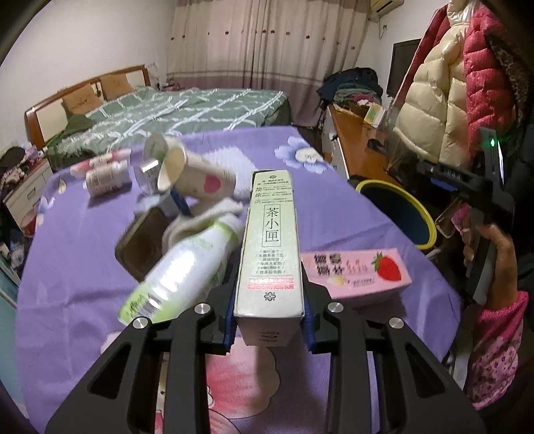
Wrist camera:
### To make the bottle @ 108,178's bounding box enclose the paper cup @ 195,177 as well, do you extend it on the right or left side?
right

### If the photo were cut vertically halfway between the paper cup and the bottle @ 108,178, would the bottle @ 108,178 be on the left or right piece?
left

